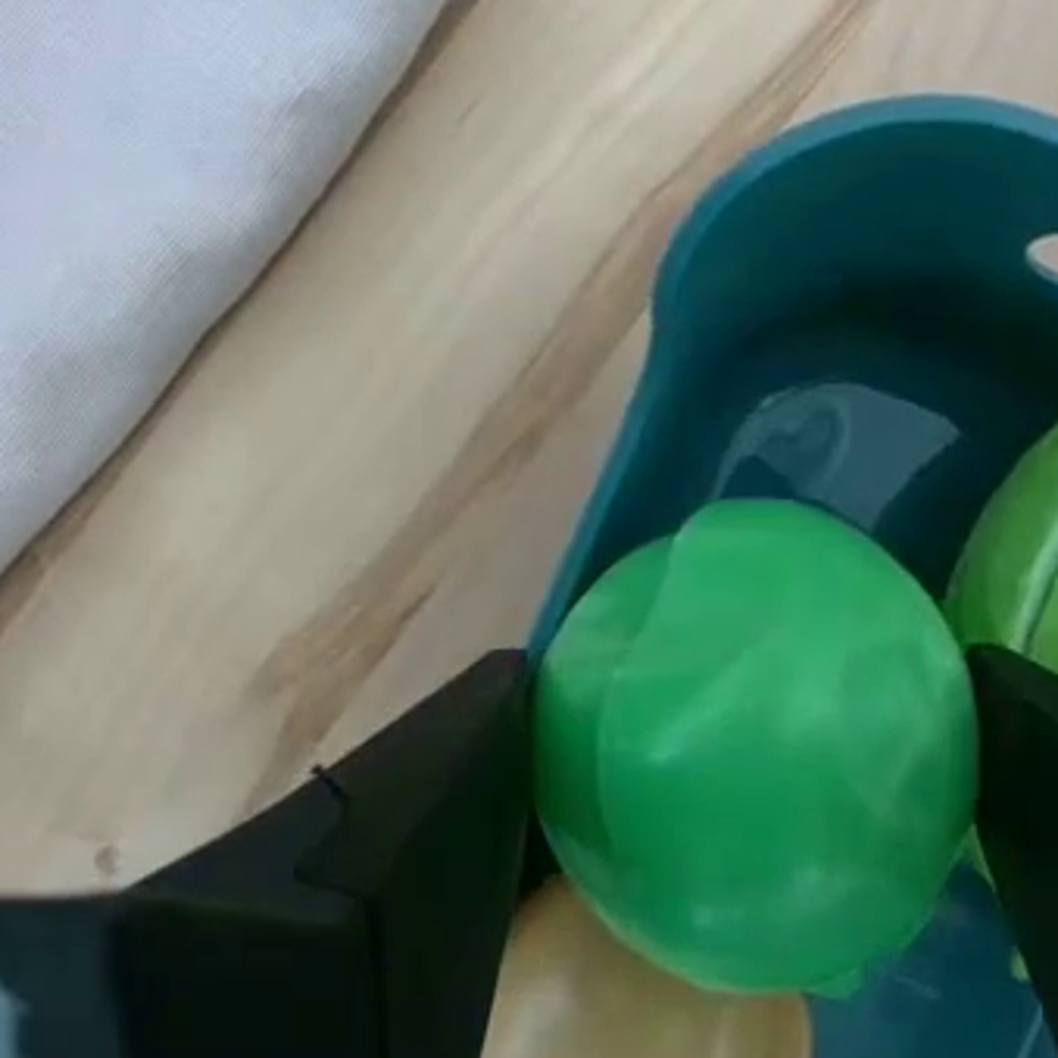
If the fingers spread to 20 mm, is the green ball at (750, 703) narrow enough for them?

no

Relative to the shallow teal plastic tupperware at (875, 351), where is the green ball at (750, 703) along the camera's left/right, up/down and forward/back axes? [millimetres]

left: 22 mm; down: 37 mm; back: 55 mm

